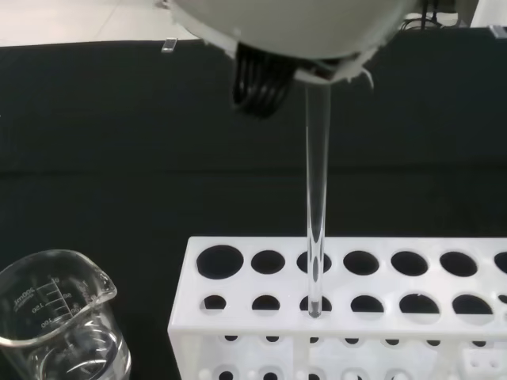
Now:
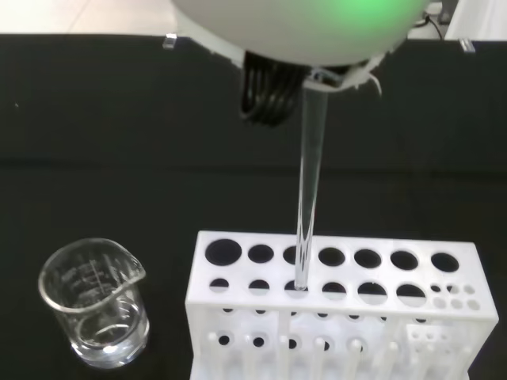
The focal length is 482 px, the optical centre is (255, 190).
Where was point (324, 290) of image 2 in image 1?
[354, 306]
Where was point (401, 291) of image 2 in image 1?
[458, 305]
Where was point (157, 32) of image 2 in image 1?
hidden
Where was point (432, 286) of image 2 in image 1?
[501, 297]
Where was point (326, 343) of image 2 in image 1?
[359, 378]
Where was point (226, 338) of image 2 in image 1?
[230, 375]
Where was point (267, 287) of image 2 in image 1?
[277, 305]
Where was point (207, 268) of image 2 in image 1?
[198, 283]
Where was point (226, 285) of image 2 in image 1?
[223, 304]
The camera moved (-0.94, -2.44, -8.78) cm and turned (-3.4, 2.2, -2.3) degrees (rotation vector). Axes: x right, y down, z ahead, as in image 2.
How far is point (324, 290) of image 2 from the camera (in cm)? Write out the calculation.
In image 1: (354, 306)
Lens distortion: small
Corrected for the turn = (354, 306) rotated by (3.4, -2.2, 2.3) degrees = (330, 279)
Parallax in y = 279 - 290 = -11 px
Pixels from centre = 279 - 190 = 89 px
Depth = (focal length * move down - pixels from centre * move ahead) / parallax = (482 * (-2.44) - 89 * (-8.78)) / (-11) = (-1176.08 - (-781.42)) / (-11) = -394.66 / (-11) = 35.9 cm
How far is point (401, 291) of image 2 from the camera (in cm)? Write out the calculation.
In image 1: (458, 305)
Lens distortion: small
Corrected for the turn = (458, 305) rotated by (3.4, -2.2, 2.3) degrees = (430, 281)
Parallax in x = 430 - 401 = 29 px
Pixels from centre = 430 - 255 = 175 px
Depth = (focal length * move right - pixels from centre * move ahead) / parallax = (482 * (-0.94) - 175 * (-8.78)) / 29 = (-453.08 - (-1536.5)) / 29 = 1083.42 / 29 = 37.4 cm
